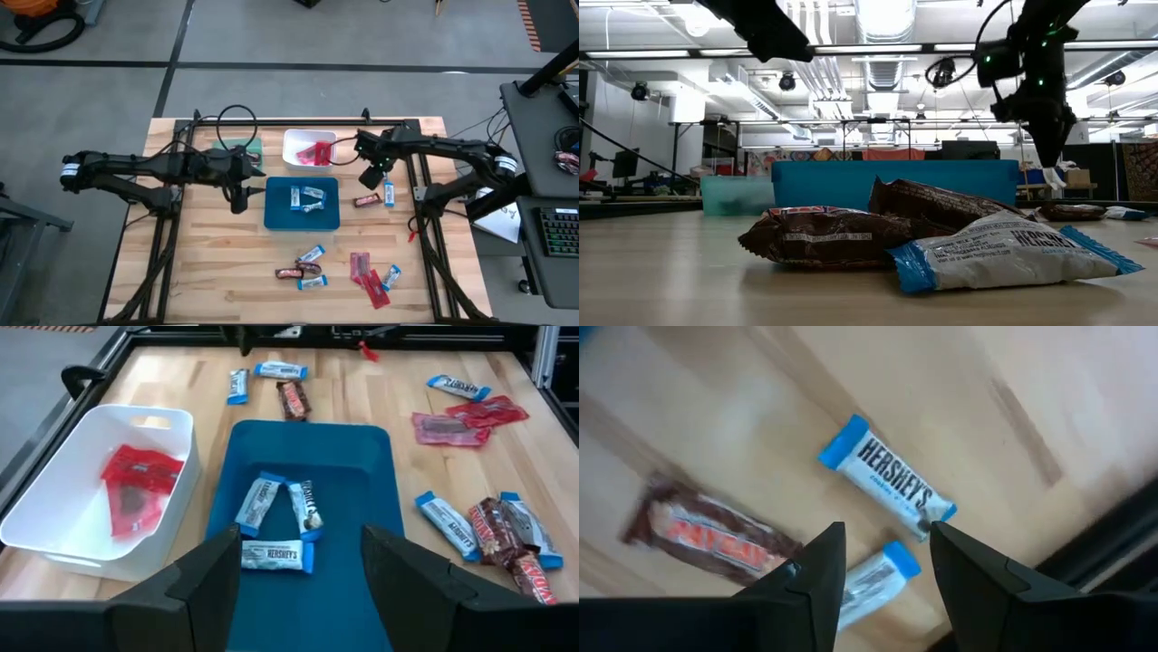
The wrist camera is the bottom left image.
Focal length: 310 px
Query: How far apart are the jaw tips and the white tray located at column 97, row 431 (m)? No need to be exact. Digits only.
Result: 0.37
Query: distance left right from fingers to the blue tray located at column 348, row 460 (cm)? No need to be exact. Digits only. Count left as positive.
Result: -9
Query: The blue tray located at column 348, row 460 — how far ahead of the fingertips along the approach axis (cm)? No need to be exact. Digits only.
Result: 30
